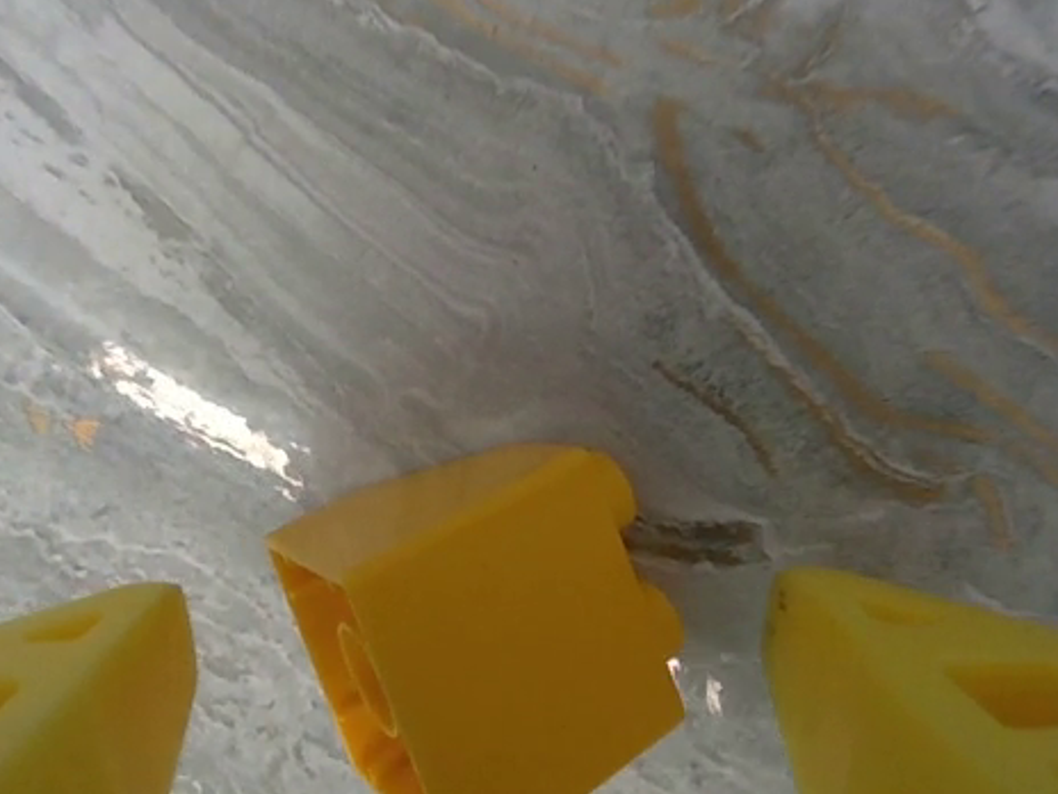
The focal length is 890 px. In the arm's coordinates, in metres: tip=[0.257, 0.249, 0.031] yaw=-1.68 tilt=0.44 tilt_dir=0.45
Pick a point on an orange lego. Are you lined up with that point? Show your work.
Orange lego: pixel (489, 642)
Going straight down, the gripper lands at: (478, 616)
Offset right in the image ≈ 0.003 m
Offset up in the image ≈ 0.001 m
Image right, in the arm's axes = (cos(yaw), sin(yaw)) = (cos(-1.68), sin(-1.68)) = (-0.109, -0.994)
Image up, in the arm's axes = (-sin(yaw), cos(yaw)) = (0.994, -0.109)
Move = offset right × image right + offset up × image up = 0.003 × (-0.109, -0.994) + 0.001 × (0.994, -0.109) = (0.001, -0.003) m
New position = tip + move = (0.257, 0.249) + (0.001, -0.003) = (0.258, 0.246) m
Length of the move = √(0.001² + (-0.003)²) = 0.003 m
Lined up (within 0.02 m)? 0.003 < 0.02, so yes
